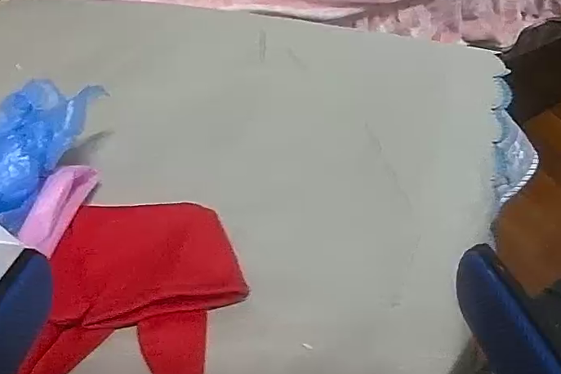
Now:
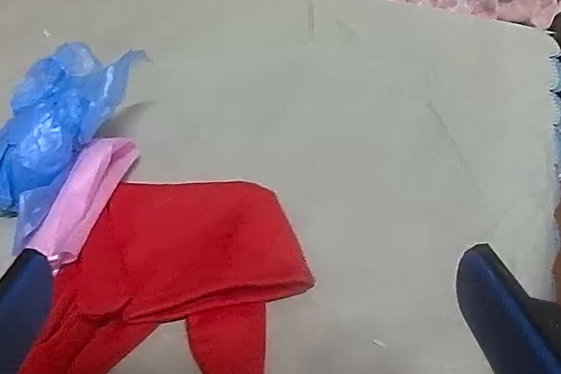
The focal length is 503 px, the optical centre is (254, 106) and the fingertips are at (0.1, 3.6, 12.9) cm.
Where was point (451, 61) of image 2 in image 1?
[394, 86]
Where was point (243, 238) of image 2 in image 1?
[187, 253]
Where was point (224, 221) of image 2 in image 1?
[170, 238]
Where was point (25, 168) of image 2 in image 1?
out of view
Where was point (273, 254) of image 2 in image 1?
[214, 267]
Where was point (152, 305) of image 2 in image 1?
[107, 313]
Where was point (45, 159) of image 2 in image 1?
[15, 185]
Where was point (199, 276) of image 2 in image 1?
[148, 287]
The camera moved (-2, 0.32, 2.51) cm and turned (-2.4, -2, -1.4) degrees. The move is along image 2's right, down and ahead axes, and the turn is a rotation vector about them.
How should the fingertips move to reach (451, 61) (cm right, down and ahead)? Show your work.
Match in image 1: (394, 86)
Lens distortion: too large to triangulate
Estimated depth ≈ 32.2 cm
Right of the camera ≈ 13.4 cm
Down from the camera ≈ -3.0 cm
From the fingertips = (right, down, depth) - fingertips = (13.4, -3.0, 32.2) - (0.1, 3.6, 12.9) = (13.3, -6.6, 19.3) cm
If I closed now, would that point be between the fingertips? no
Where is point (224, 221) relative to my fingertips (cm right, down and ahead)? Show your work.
Match in image 1: (170, 238)
Lens distortion: too large to triangulate
Estimated depth ≈ 20.9 cm
Right of the camera = (x - centre x) * depth / focal length = (224 - 254) * 20.9 / 503 = -1.2 cm
Down from the camera = (y - centre y) * depth / focal length = (221 - 106) * 20.9 / 503 = 4.8 cm
From the fingertips = (right, down, depth) - fingertips = (-1.2, 4.8, 20.9) - (0.1, 3.6, 12.9) = (-1.3, 1.2, 8.0) cm
If I closed now, would that point be between the fingertips? no
